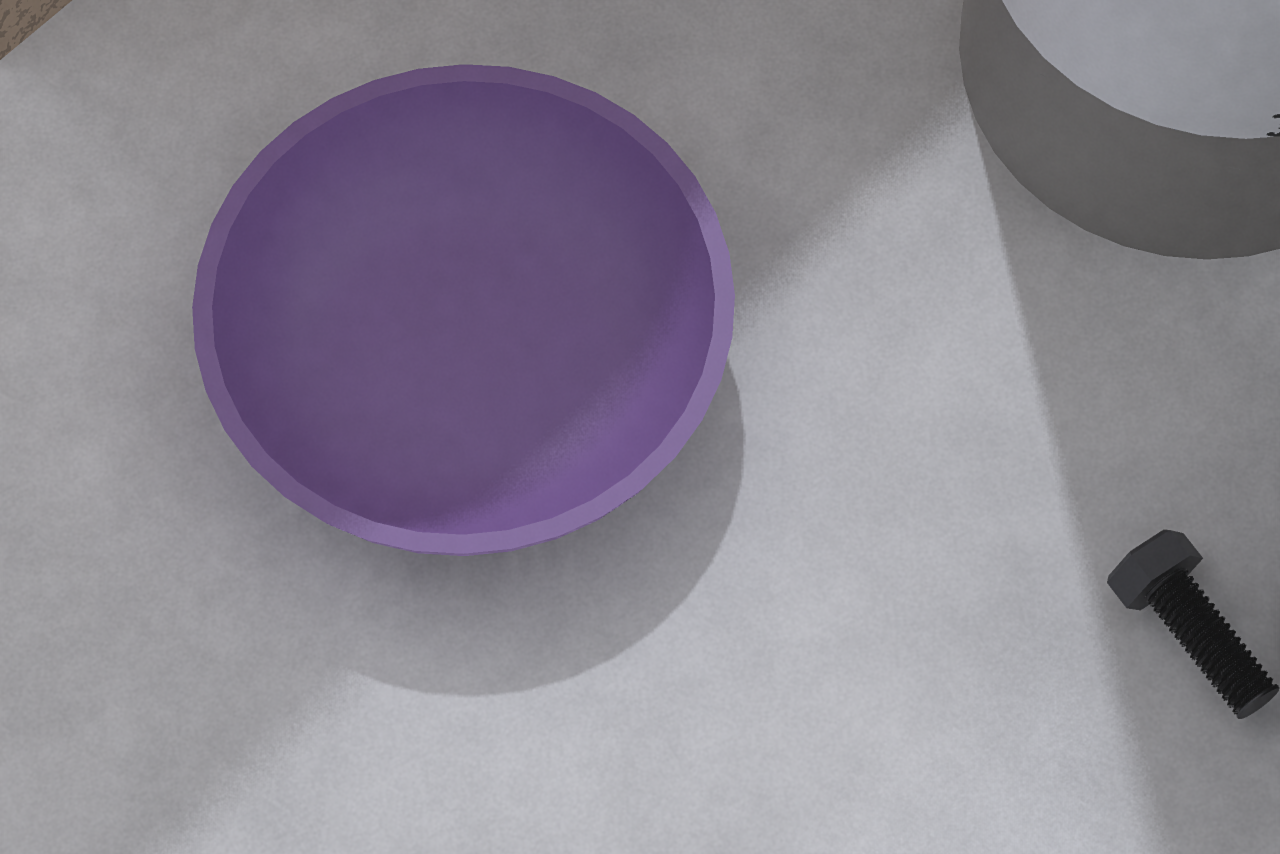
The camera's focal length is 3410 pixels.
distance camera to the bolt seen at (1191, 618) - 50.4 cm
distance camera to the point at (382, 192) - 53.7 cm
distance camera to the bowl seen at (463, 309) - 53.2 cm
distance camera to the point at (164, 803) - 50.5 cm
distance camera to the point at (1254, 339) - 53.3 cm
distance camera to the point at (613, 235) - 53.4 cm
